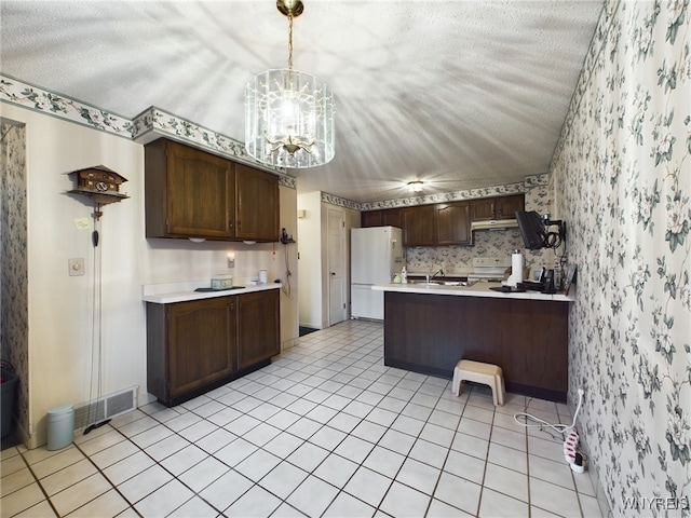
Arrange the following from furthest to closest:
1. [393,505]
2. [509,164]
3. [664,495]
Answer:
[509,164] → [393,505] → [664,495]

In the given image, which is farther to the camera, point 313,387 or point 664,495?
point 313,387

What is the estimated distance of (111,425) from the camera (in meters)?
2.10

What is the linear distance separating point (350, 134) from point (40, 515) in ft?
10.2

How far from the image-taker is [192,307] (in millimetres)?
2418

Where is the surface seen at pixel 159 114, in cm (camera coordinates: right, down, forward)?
(-147, -113, 220)

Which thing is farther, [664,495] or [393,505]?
[393,505]

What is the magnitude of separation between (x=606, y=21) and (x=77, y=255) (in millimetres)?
3422

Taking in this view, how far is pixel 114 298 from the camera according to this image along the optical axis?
225 cm

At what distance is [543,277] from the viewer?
8.41 ft

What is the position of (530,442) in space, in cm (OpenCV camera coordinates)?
(122, 122, 184)

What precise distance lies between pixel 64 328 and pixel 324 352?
2.51 metres

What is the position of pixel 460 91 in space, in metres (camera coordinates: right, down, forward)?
(0.80, -1.17, 1.95)

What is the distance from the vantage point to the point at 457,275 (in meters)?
5.12

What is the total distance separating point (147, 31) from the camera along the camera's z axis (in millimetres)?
1421

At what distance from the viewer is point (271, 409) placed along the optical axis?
7.49 ft

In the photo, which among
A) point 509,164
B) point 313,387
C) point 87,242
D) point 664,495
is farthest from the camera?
point 509,164

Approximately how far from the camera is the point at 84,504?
1406 millimetres

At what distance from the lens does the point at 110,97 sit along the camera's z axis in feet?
6.65

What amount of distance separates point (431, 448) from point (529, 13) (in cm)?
245

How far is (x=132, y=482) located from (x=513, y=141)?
3984mm

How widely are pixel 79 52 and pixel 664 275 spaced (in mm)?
2793

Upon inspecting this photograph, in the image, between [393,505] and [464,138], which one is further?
[464,138]
